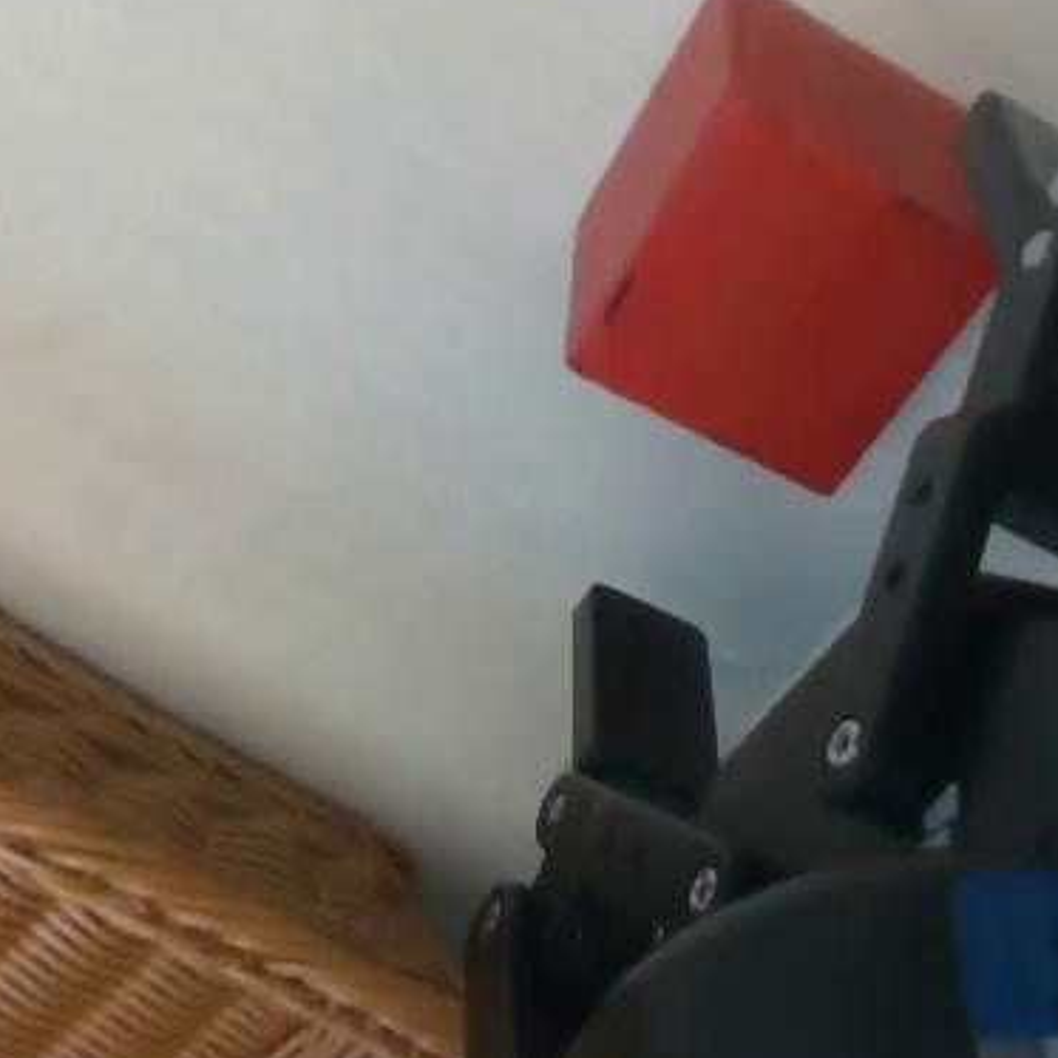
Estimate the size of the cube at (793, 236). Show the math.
Actual size ≈ 6.7 cm
Edges: (683, 425), (893, 68)
Size in the image = sqrt((893 - 683)^2 + (425 - 68)^2) = 414 px
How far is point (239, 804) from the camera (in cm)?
36.3
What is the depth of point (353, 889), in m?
0.36
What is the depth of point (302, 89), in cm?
28.5
